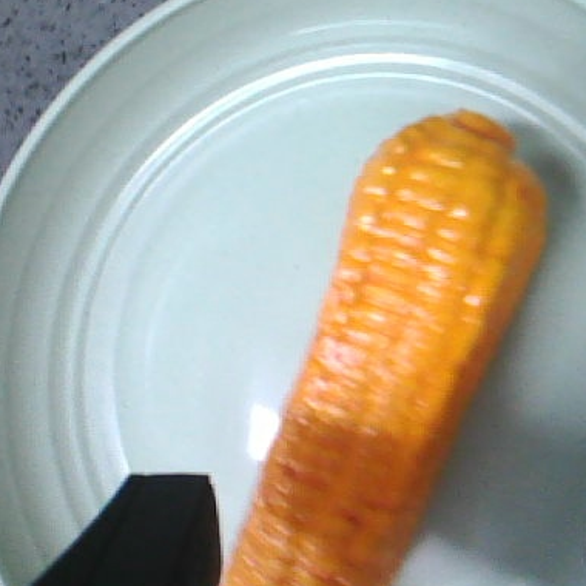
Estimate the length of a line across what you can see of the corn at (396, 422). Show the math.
Physical size ≈ 3.4 cm
Endpoints: (298, 381), (450, 445)
Size in the image = √((450 − 298)² + (445 − 381)²) = 165 px
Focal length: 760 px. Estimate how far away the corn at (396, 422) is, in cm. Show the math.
Depth = focal length × physical size ÷ size in the image = 760 × 3.4 ÷ 165 = 15.7 cm
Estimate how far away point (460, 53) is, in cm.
18.0
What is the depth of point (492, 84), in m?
0.179
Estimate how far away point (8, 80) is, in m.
0.225
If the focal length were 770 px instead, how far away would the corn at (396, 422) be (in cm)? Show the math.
Depth = focal length × physical size ÷ size in the image = 770 × 3.4 ÷ 165 = 15.9 cm
